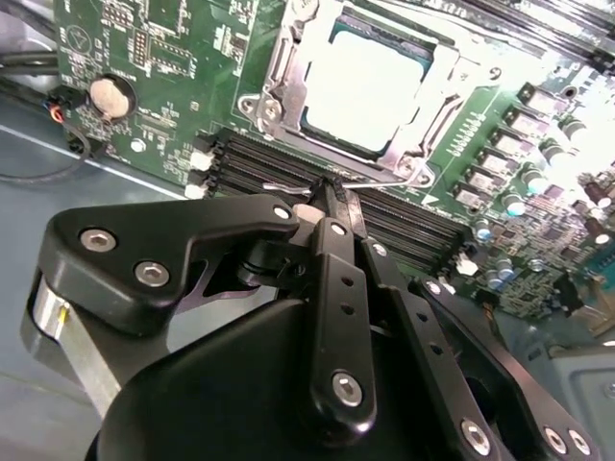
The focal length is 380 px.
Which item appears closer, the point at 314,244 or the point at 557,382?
the point at 314,244

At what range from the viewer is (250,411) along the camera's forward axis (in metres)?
0.06

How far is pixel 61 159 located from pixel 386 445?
0.22m

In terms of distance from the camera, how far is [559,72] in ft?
0.50

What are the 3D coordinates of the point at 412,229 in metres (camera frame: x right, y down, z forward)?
(0.058, 0.001, 0.209)

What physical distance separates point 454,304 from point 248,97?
0.13 meters

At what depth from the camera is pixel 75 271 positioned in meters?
0.07

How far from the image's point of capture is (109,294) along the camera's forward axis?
0.218 feet

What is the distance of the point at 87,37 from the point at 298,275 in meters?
0.16

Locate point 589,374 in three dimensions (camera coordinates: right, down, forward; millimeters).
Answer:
(130, 67, 173)

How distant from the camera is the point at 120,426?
0.05 meters

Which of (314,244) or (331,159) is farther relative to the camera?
(331,159)

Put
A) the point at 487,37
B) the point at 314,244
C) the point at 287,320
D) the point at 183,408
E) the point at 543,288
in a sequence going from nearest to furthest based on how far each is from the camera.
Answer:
the point at 183,408 → the point at 287,320 → the point at 314,244 → the point at 487,37 → the point at 543,288

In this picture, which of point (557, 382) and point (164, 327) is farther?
point (557, 382)

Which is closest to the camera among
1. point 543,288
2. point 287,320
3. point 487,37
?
point 287,320

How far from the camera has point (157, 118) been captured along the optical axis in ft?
0.65

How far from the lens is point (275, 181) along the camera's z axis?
8.10 inches

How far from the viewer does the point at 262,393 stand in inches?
2.51

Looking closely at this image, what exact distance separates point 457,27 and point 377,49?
32mm

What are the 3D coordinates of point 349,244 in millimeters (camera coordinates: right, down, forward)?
(13, 5, 116)

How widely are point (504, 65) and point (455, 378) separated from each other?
0.13 m

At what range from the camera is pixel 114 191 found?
8.09 inches

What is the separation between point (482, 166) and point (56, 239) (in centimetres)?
17.3
